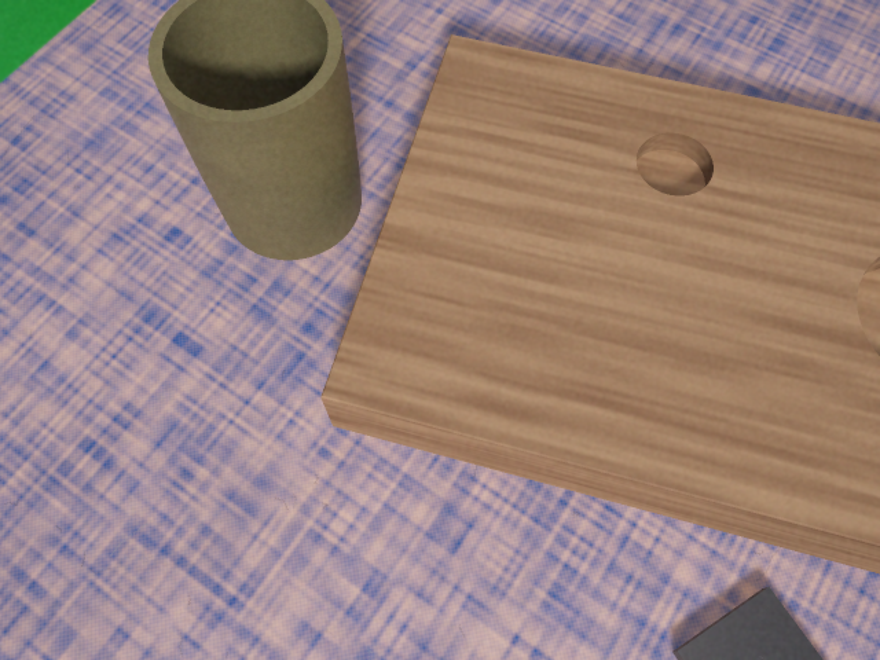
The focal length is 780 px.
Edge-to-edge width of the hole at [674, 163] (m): 0.024
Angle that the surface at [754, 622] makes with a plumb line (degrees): 90
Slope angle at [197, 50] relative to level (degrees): 90
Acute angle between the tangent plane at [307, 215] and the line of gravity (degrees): 2
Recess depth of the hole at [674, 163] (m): 0.009
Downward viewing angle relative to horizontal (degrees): 66
